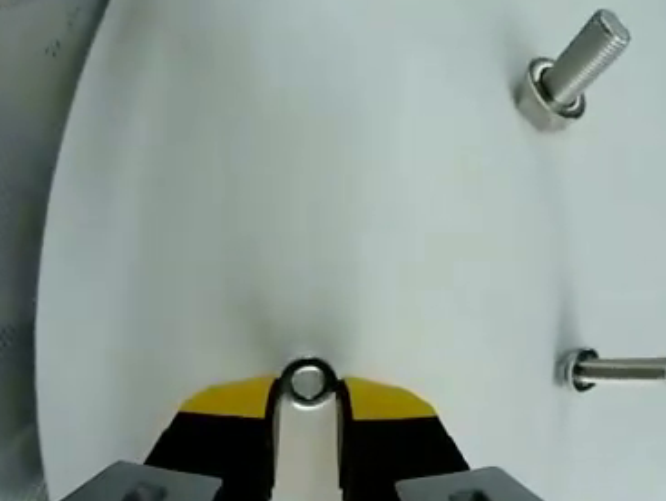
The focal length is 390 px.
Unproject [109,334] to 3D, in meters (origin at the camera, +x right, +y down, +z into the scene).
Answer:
(-0.082, 0.034, 0.124)

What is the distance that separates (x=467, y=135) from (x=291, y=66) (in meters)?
0.083

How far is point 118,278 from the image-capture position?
12.9 centimetres

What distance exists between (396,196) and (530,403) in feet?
0.336

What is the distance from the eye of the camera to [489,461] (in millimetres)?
128

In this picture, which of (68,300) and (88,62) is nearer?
(68,300)

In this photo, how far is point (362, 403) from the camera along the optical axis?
9.3 centimetres

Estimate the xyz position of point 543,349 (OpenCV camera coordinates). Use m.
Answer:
(0.088, 0.042, 0.140)

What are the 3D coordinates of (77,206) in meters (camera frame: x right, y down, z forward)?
(-0.104, -0.016, 0.132)

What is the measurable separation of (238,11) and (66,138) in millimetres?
104

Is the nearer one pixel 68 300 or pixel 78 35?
pixel 68 300

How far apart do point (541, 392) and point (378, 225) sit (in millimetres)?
99

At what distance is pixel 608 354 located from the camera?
142 mm

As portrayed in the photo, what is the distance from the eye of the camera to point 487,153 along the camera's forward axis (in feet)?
0.509

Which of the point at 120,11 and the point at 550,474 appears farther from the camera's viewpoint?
the point at 120,11

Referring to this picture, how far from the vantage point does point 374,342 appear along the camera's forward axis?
5.28 inches

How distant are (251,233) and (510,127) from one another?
0.411ft

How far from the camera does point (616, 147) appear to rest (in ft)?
0.548

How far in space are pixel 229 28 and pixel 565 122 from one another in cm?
16.6

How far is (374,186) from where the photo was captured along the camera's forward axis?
0.146 metres

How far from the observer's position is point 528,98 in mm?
152
